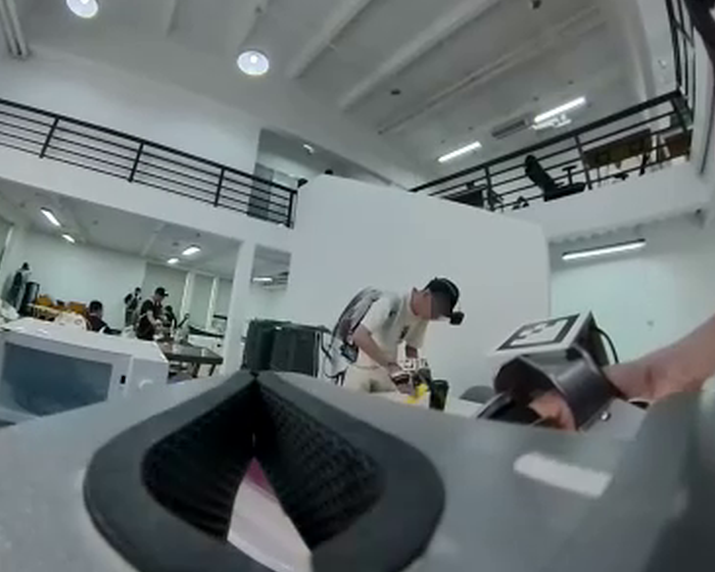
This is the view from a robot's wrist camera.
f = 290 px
Operator: I wonder if pixel (67, 132) is further away from the camera than pixel (371, 136).
Robot: No
Operator: Could you estimate how far pixel (81, 341) is from the camera? Measure in m. Round it.
Robot: 0.5
Operator: How far off is pixel (457, 251) from whoever took this picture? Measure in m. Round it.
Robot: 2.9
Operator: Report the depth value at pixel (480, 275). Measure in m. Round it.
Robot: 2.7
Operator: From the camera, how far is pixel (265, 310)? Measure in m. Round it.
Robot: 5.8
Operator: For this image, determine the depth of pixel (71, 40). Measure in m. Round it.
Robot: 2.3
